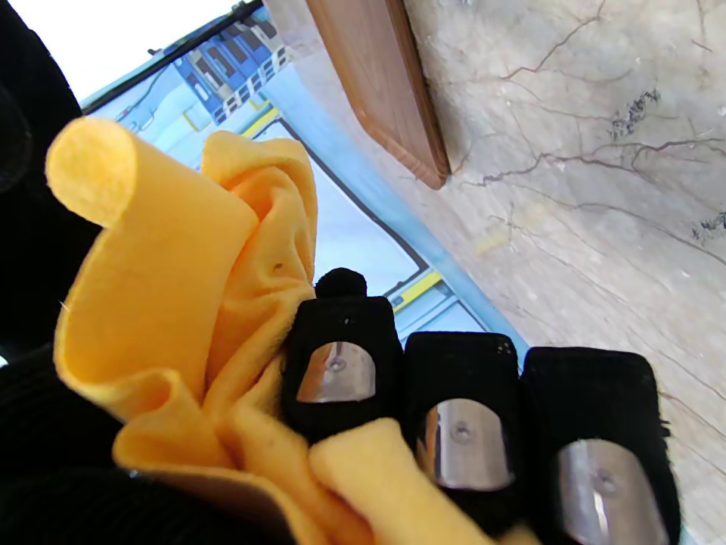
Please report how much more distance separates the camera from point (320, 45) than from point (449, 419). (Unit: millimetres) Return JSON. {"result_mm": 516}
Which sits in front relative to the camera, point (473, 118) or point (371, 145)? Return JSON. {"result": "point (473, 118)"}
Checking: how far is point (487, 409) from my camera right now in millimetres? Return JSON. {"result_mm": 65}
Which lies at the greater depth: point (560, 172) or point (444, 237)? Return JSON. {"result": "point (444, 237)"}
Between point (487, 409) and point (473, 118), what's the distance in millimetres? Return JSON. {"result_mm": 273}
